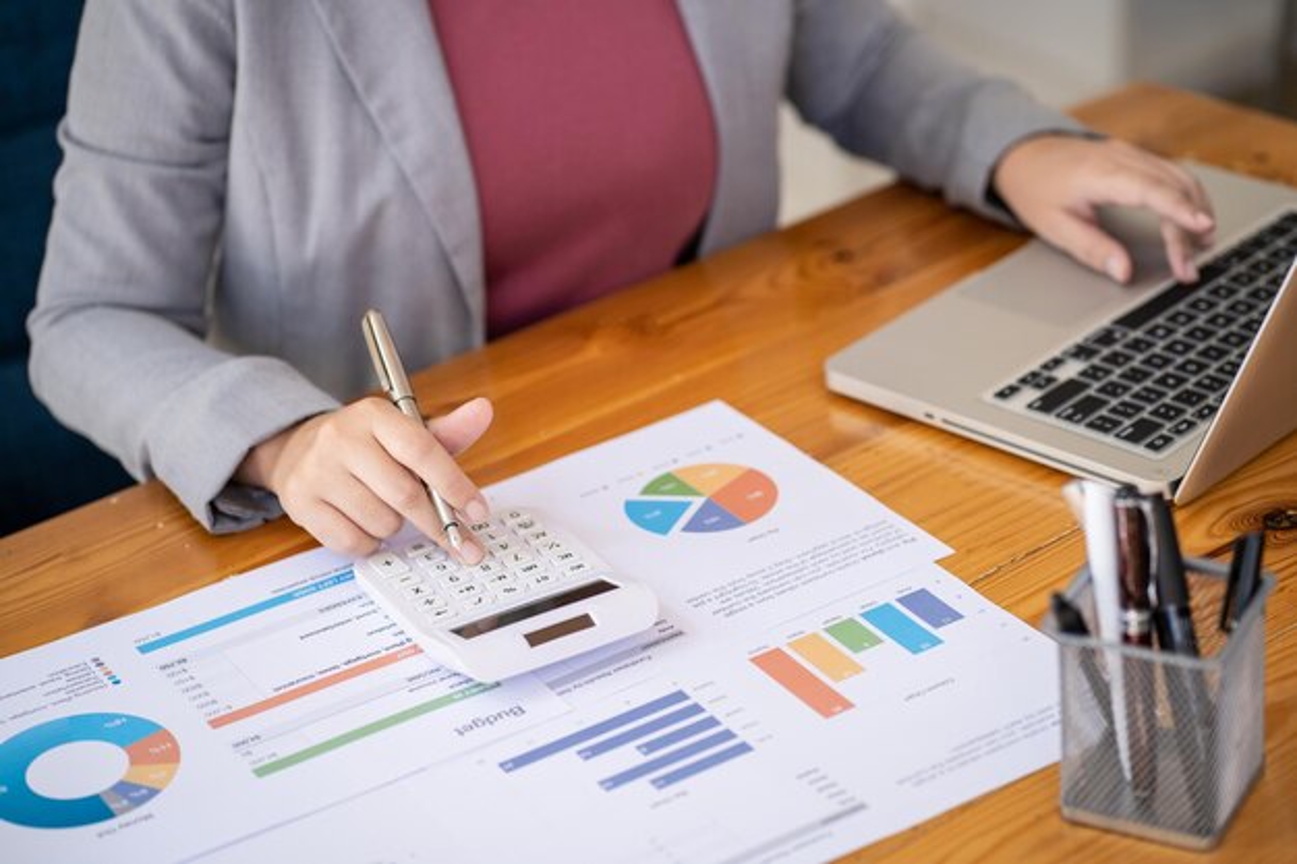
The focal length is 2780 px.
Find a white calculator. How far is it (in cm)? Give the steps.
Location: (506, 597)
Endpoints: (357, 579), (655, 608)
Size in the image = sqrt((655 - 357)^2 + (608 - 579)^2) = 299 px
Real size ≈ 14.9 cm
Distance = focal length * real size / size in the image = 2780 * 14.9 / 299 = 138.5 cm
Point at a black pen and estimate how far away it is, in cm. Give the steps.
Location: (1138, 637)
Endpoints: (1126, 487), (1146, 794)
Size in the image = sqrt((1146 - 1126)^2 + (794 - 487)^2) = 308 px
Real size ≈ 13.2 cm
Distance = focal length * real size / size in the image = 2780 * 13.2 / 308 = 119.1 cm
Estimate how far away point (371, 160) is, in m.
1.707
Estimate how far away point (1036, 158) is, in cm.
174.6
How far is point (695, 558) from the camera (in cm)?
142.4
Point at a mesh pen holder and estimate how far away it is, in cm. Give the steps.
Location: (1163, 722)
Endpoints: (1126, 831), (1219, 564)
Size in the image = sqrt((1219 - 1126)^2 + (831 - 564)^2) = 283 px
Real size ≈ 12.2 cm
Distance = focal length * real size / size in the image = 2780 * 12.2 / 283 = 119.8 cm
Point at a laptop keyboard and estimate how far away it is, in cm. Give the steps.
Location: (1161, 351)
Endpoints: (1049, 421), (1293, 255)
Size in the image = sqrt((1293 - 1049)^2 + (421 - 255)^2) = 295 px
Real size ≈ 16.3 cm
Distance = focal length * real size / size in the image = 2780 * 16.3 / 295 = 153.6 cm
